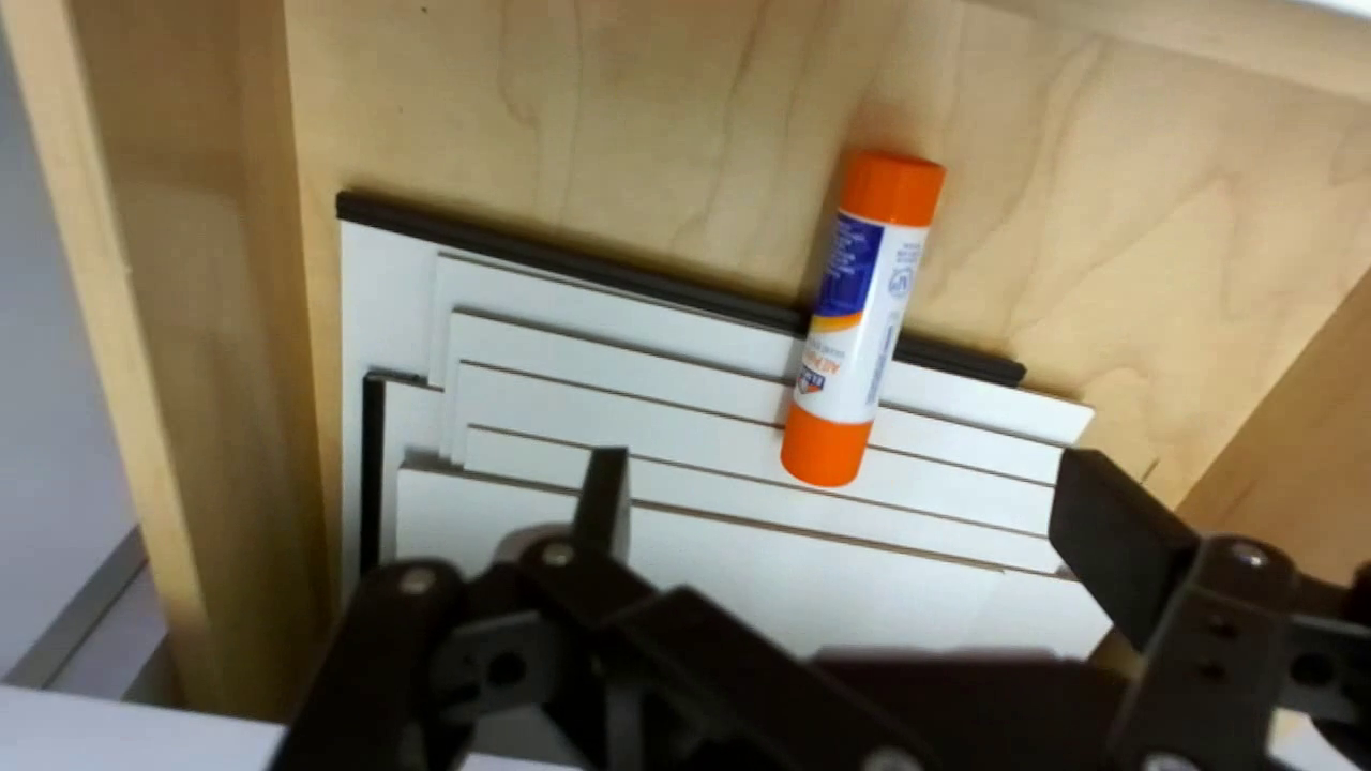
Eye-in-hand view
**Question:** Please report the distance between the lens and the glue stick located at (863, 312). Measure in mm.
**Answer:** Roughly 242mm from the viewpoint.

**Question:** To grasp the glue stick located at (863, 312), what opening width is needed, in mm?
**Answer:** 28mm or so.

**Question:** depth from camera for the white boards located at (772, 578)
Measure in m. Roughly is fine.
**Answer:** Around 0.31m.

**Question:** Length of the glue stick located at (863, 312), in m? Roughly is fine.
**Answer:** Approximately 0.11m.

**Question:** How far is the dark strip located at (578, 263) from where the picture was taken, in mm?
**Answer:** About 250mm from the camera.

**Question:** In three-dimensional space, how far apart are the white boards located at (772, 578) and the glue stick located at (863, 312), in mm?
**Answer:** Straight line: 121mm.

